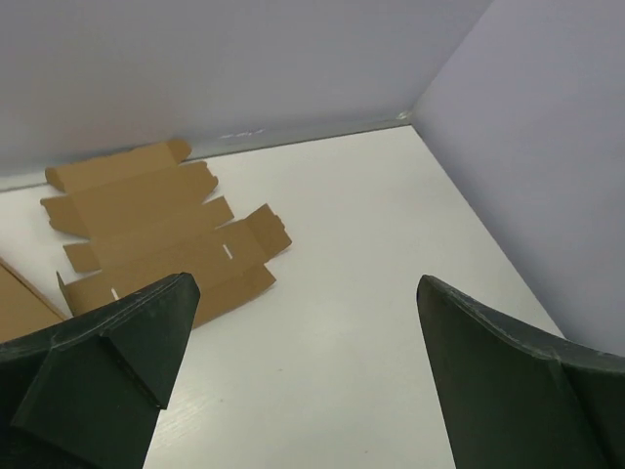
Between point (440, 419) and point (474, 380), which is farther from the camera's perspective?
point (440, 419)

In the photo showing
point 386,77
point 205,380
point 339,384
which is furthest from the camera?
point 386,77

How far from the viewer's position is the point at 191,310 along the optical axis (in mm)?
150

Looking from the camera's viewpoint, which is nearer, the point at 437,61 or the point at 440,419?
the point at 440,419

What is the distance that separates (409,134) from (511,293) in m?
0.45

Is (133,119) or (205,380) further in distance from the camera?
(133,119)

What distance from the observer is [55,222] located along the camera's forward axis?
21.35 inches

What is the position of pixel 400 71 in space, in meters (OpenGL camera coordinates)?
(0.189, 0.372, -0.852)

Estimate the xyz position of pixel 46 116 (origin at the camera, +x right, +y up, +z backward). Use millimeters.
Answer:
(-377, 170, -527)

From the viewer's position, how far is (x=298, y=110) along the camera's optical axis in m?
0.79

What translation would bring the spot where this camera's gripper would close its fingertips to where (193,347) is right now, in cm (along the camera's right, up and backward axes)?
(-16.8, -13.7, -38.4)

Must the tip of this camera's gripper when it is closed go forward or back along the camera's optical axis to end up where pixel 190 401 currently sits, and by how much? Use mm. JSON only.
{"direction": "forward", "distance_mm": 350}

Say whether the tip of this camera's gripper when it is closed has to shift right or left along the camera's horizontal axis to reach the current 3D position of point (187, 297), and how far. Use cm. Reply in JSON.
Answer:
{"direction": "left", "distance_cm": 4.4}

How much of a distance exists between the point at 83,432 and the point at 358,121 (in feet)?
3.00

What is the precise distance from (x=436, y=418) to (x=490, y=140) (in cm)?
60.9

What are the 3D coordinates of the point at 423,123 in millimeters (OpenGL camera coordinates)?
(282, 303, -1008)

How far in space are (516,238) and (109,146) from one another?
2.799 ft

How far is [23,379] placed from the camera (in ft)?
0.21

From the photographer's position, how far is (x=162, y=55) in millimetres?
533

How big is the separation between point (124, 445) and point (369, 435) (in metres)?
0.53

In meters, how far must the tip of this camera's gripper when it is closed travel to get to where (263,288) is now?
0.46

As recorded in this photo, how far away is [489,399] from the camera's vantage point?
0.286ft

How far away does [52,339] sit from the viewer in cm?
8.1

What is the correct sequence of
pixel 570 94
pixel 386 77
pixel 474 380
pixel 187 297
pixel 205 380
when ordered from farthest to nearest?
pixel 386 77
pixel 570 94
pixel 205 380
pixel 187 297
pixel 474 380

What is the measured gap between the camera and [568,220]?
2.541 ft

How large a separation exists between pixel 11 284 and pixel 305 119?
1.969 feet

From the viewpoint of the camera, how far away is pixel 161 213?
2.016ft
